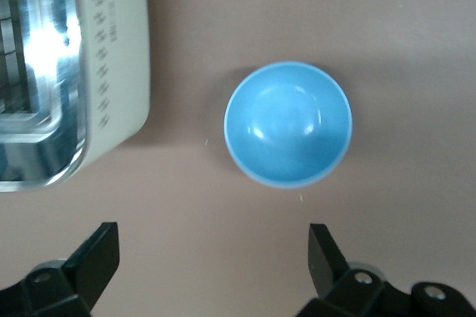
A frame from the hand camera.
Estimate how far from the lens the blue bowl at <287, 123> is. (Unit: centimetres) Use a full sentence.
In this image, the depth of the blue bowl at <287, 123> is roughly 37.0 centimetres.
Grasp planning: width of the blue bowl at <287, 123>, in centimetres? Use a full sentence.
Width-wise, the blue bowl at <287, 123> comes in at 13.6 centimetres.
